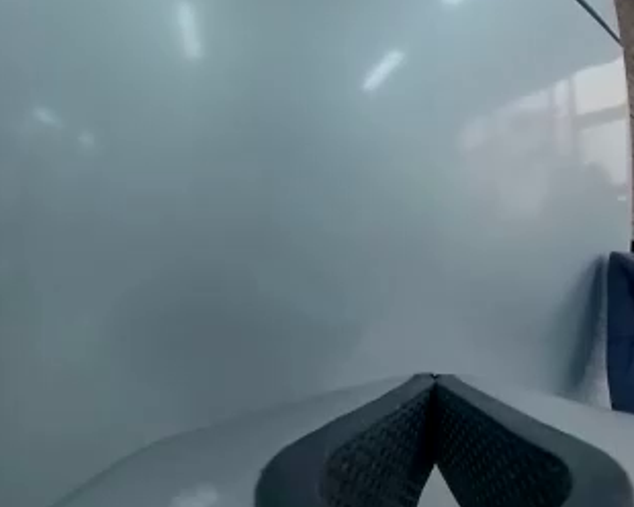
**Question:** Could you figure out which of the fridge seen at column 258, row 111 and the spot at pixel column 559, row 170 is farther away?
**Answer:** spot at pixel column 559, row 170

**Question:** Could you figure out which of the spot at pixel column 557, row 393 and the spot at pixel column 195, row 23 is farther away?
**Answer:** spot at pixel column 557, row 393

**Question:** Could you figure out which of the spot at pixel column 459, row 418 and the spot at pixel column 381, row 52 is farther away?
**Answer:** spot at pixel column 381, row 52

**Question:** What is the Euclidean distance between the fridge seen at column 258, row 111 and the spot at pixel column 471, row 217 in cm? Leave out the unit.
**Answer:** 11.7

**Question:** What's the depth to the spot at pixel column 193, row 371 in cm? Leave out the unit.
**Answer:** 13.1

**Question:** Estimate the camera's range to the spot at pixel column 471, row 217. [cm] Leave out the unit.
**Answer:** 15.0

